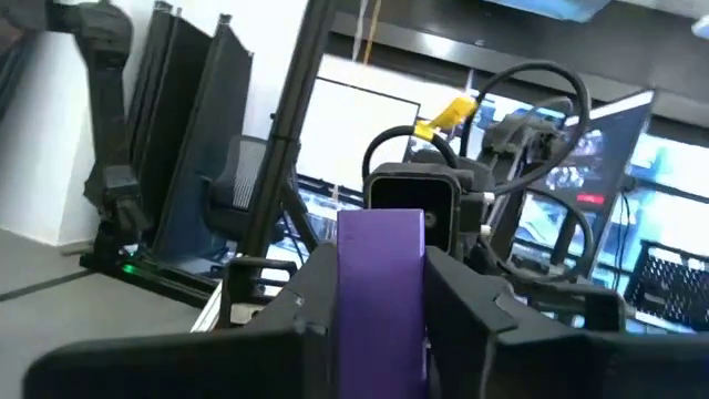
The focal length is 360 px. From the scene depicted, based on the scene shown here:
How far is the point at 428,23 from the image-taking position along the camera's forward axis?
10.181 feet

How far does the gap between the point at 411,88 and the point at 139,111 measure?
2.185 m

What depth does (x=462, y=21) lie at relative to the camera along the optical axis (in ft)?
10.051

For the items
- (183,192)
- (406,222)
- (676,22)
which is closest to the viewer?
(406,222)

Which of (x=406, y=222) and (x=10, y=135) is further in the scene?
(x=10, y=135)

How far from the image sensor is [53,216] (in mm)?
2347

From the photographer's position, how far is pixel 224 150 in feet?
8.298

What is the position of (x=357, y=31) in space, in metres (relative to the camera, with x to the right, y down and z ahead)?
(-0.044, -1.499, 3.216)

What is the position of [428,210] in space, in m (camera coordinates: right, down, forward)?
(0.034, 0.005, 0.185)

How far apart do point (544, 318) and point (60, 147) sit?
2.993 metres

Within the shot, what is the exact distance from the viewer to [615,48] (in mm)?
2894

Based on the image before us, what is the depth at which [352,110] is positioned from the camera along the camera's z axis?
3065 millimetres

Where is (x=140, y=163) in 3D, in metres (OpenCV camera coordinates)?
(-1.439, -0.234, 2.325)

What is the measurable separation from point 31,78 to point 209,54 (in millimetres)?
1132

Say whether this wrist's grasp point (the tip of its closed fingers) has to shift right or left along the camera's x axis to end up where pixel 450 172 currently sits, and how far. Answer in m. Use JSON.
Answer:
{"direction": "right", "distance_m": 0.036}

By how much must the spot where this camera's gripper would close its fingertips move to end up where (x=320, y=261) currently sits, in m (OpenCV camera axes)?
(-0.021, -0.003, -0.017)

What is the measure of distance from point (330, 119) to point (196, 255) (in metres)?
1.512

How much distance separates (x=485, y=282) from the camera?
0.266 feet

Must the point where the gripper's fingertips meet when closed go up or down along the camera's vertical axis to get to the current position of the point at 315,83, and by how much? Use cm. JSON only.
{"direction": "up", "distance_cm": 19.2}

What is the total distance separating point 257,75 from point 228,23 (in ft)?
1.341

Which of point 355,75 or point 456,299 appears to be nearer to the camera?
point 456,299

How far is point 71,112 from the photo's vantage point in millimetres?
2270

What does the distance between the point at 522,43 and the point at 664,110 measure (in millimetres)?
1240

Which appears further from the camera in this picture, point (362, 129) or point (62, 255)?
point (362, 129)

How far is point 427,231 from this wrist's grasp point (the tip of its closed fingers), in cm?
8.5

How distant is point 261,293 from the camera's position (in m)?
0.194

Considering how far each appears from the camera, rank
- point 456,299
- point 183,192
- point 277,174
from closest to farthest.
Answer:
point 456,299, point 277,174, point 183,192
